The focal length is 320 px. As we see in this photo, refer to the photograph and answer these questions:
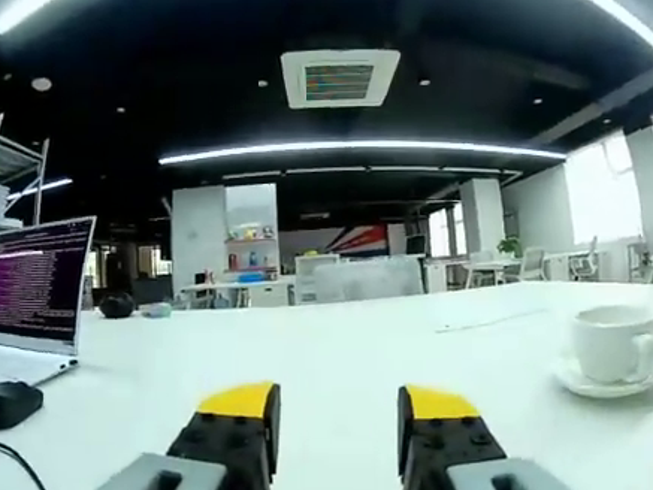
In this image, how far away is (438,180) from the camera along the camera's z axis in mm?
5559

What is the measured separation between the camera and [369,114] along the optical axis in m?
3.38

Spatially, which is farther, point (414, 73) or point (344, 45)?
point (414, 73)

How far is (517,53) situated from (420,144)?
216.1 cm

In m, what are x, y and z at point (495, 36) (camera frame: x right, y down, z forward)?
(1.398, -1.734, 1.920)

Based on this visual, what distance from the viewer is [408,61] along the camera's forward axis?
94.26 inches

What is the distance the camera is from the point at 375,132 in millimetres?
3840

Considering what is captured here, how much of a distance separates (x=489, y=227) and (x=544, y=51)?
3903mm

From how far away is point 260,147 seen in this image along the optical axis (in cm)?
402.1

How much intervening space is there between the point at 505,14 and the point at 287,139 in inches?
117.59

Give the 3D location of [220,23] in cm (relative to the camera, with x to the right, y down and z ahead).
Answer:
(-77.6, -160.7, 177.9)

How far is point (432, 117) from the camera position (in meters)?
3.44

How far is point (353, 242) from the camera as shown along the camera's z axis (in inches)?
206.96

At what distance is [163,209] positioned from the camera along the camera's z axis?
5167mm

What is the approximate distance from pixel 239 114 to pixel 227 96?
37.7 centimetres

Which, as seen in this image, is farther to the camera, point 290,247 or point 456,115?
point 290,247

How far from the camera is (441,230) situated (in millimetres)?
5538

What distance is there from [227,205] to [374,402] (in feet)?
13.99

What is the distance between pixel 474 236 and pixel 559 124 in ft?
8.88

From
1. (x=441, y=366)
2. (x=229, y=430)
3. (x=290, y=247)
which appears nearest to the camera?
(x=229, y=430)

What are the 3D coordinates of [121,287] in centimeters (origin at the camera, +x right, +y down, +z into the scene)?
(-346.1, 72.1, 449.4)

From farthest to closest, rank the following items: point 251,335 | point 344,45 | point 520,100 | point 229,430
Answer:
point 520,100
point 344,45
point 251,335
point 229,430

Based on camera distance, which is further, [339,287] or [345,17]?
[345,17]
